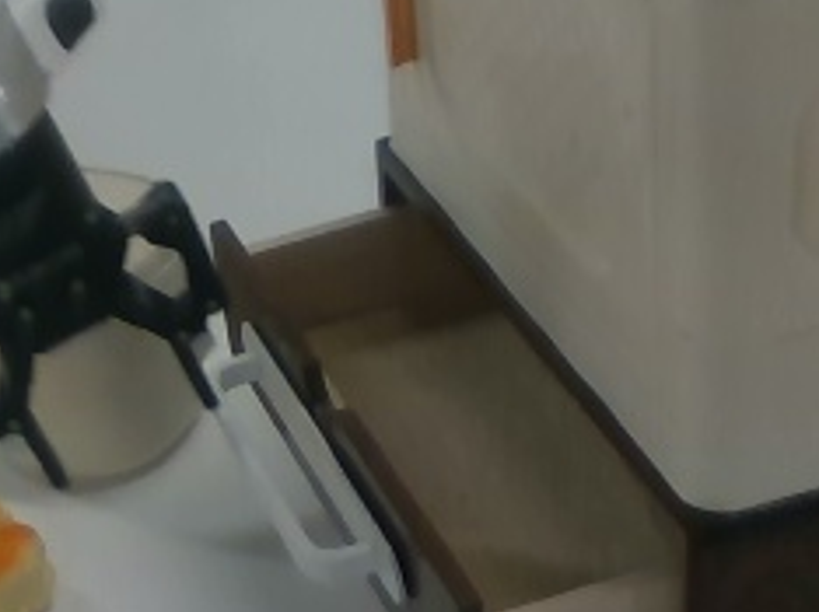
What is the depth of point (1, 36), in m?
0.84
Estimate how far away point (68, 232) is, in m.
0.88
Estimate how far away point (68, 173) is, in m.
0.88
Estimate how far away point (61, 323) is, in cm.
92.0
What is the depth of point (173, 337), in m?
0.93
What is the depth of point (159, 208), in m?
0.91
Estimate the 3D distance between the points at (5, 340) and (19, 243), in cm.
6.5
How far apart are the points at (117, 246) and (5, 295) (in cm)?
5.2
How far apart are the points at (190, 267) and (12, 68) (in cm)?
13.1
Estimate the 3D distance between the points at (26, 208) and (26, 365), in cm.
8.5
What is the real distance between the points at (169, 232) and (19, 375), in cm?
9.0
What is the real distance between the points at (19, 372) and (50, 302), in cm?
3.4
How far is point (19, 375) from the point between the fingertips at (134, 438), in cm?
7.6
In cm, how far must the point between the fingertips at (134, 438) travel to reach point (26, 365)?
7.7
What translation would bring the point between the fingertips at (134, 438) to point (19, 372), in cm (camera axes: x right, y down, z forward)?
-5.1, -3.1, -4.9
